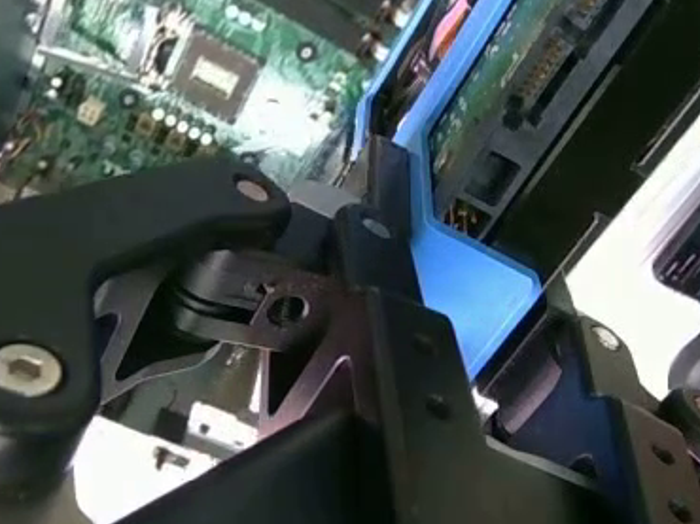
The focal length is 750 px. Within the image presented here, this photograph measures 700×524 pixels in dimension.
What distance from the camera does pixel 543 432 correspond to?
116 millimetres

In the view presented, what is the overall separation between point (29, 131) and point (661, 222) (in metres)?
0.392

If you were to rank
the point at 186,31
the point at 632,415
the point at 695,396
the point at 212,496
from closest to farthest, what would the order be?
the point at 212,496
the point at 632,415
the point at 695,396
the point at 186,31

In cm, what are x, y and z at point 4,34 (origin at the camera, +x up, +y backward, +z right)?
(11.0, -37.1, -16.7)

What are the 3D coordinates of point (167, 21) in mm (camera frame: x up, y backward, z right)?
(129, -406, -97)

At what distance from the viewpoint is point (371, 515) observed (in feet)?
0.231

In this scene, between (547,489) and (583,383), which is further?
(583,383)

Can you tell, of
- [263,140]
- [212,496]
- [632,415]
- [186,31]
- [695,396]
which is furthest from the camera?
[263,140]

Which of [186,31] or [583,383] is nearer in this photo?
[583,383]

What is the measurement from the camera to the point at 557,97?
0.126 meters

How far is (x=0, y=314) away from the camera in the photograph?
0.073m

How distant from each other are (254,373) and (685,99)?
349 millimetres

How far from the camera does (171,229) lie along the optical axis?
94 mm

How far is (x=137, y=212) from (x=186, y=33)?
342 mm

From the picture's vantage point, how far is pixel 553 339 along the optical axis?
0.126 m

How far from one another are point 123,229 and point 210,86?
0.348 meters

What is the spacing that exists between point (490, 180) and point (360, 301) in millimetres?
50

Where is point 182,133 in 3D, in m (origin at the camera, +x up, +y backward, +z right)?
(0.073, -0.434, -0.095)

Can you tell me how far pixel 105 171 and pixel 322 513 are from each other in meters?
0.418

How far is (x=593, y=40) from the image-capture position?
0.396 feet

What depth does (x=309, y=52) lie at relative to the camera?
1.354 ft

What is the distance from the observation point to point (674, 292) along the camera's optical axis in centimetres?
49.3

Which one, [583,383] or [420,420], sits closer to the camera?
[420,420]
